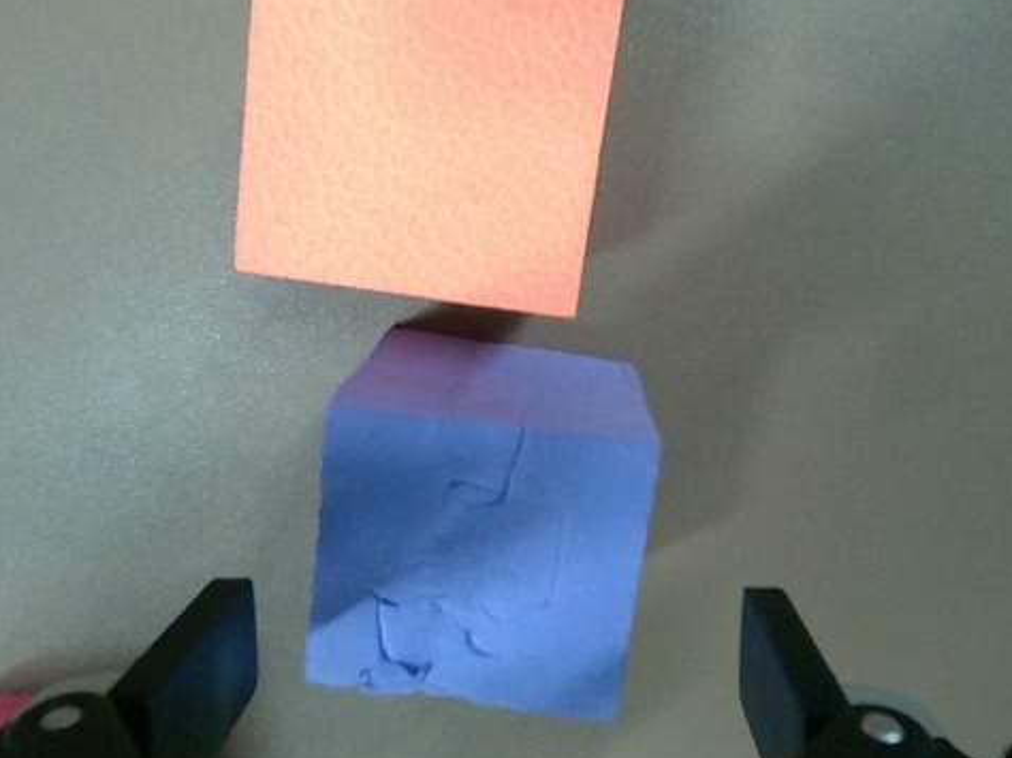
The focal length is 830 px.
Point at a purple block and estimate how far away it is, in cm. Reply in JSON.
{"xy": [489, 472], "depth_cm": 15.2}
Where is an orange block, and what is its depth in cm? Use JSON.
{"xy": [428, 82], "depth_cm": 13.6}
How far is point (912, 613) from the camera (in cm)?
22.1
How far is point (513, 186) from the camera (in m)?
0.139
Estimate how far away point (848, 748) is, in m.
0.101
